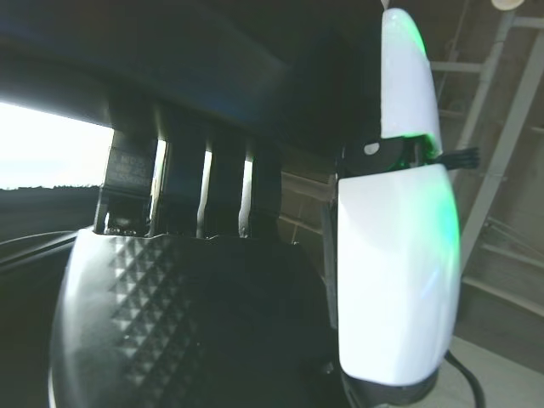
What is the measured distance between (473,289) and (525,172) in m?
0.929

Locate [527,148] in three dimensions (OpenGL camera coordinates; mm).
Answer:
(1589, 491, -1771)

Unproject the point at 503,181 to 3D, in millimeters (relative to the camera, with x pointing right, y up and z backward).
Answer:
(1509, 291, -1879)

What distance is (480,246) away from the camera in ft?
6.887

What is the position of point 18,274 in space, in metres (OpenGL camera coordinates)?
(-0.396, -0.075, -0.413)

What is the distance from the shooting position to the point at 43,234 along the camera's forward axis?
0.426m

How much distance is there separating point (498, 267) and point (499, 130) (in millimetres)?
997

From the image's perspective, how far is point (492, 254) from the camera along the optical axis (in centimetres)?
207.3

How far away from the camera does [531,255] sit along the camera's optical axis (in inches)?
76.38

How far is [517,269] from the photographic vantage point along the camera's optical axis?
2029 mm

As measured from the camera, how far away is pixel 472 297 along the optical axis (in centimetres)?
219.2

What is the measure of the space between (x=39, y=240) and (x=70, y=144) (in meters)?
0.155

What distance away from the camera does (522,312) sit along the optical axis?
2040 millimetres

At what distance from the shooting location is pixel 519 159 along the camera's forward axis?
181.3 cm

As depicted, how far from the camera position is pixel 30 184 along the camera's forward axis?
15.43 inches

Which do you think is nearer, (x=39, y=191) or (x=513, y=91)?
(x=39, y=191)

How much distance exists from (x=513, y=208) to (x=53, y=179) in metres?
2.471

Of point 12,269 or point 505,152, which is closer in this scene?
point 12,269

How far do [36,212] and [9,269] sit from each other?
9.4 cm

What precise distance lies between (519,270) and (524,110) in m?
1.123

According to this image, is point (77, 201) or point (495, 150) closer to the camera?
point (77, 201)
